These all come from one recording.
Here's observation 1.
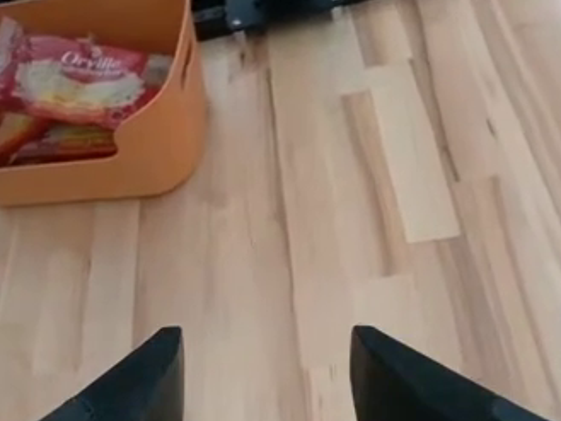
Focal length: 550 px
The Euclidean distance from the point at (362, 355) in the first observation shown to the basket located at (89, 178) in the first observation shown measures forty-four centimetres.
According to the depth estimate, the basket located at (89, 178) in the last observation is forty-nine centimetres from the camera.
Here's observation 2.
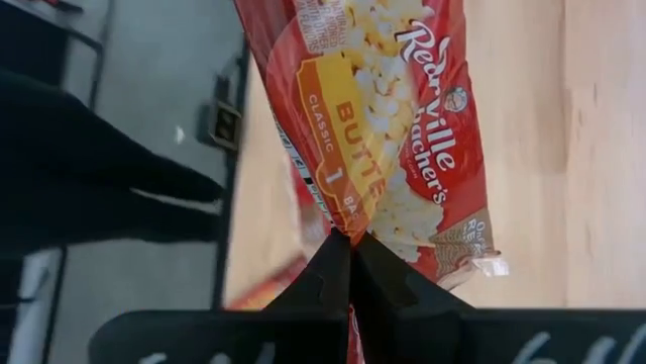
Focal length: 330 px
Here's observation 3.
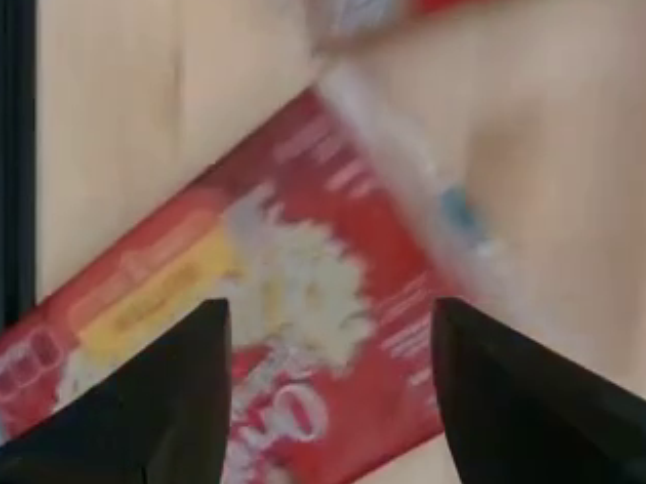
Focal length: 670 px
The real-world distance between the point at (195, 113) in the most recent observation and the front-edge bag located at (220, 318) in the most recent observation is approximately thirteen centimetres.
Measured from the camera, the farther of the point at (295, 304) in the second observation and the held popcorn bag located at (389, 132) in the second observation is the held popcorn bag located at (389, 132) in the second observation.
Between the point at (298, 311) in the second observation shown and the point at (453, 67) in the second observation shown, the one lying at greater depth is the point at (453, 67) in the second observation shown.
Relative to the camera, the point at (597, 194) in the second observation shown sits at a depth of twenty-six centimetres.
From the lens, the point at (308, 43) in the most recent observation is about nineteen centimetres away.
